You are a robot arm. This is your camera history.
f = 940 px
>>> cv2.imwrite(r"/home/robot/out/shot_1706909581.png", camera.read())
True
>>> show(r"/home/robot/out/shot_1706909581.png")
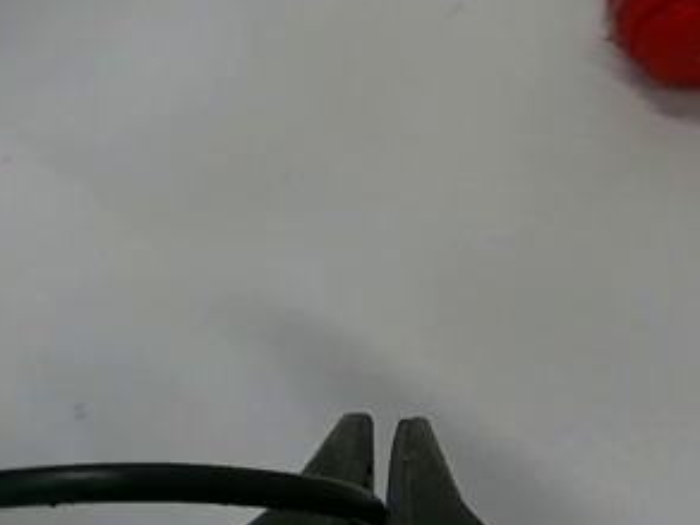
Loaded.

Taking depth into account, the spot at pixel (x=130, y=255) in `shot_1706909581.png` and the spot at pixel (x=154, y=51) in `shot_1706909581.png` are 0.157 meters apart.
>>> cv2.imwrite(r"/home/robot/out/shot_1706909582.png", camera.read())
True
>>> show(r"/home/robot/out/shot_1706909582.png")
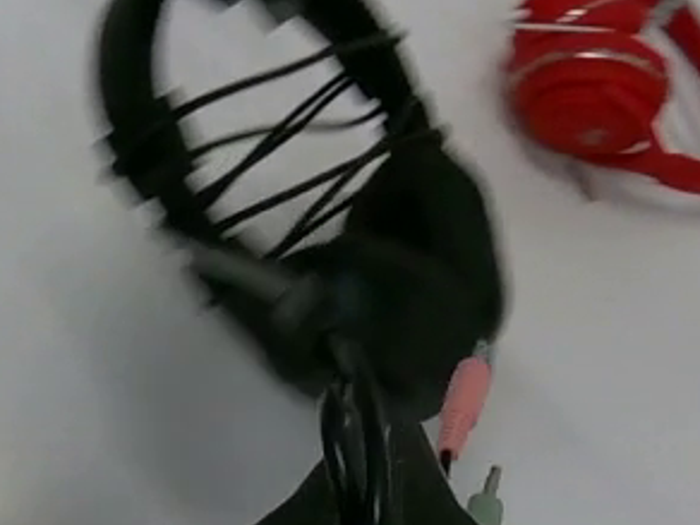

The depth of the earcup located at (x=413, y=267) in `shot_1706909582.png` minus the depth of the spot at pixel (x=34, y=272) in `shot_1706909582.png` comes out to -0.110 meters.
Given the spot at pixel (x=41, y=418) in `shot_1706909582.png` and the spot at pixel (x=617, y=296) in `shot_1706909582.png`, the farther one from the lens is the spot at pixel (x=617, y=296) in `shot_1706909582.png`.
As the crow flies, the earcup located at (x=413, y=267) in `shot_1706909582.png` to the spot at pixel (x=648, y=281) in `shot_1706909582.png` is 0.263 meters.
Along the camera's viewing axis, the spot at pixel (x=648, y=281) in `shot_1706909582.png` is 0.537 meters out.
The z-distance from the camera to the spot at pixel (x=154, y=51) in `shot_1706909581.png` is 0.580 meters.
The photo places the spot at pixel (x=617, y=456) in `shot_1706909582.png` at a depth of 0.466 meters.
